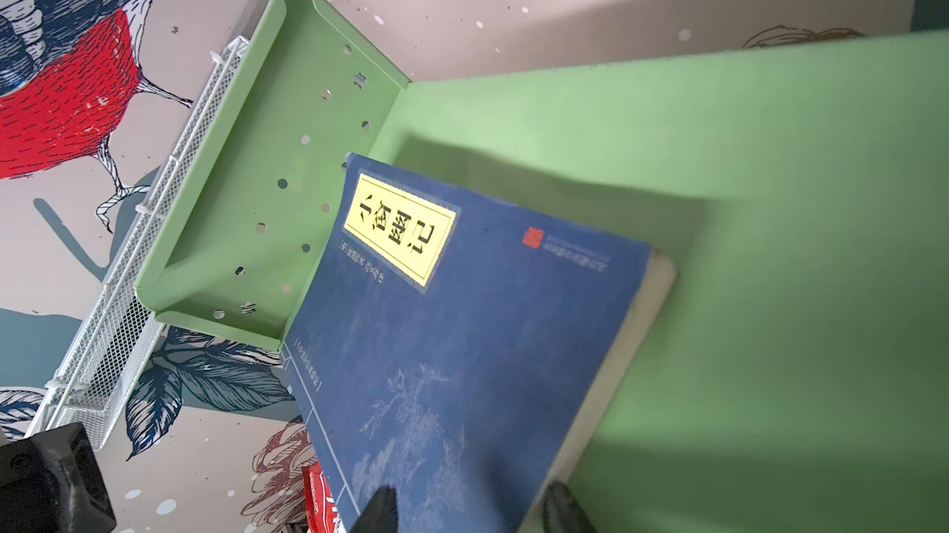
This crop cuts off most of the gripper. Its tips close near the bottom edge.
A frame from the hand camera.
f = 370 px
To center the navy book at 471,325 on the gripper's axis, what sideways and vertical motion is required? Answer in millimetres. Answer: 1mm left / 22mm up.
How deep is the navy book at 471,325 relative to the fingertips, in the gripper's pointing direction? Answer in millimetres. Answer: Approximately 46mm.
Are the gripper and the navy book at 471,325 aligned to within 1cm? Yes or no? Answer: No.
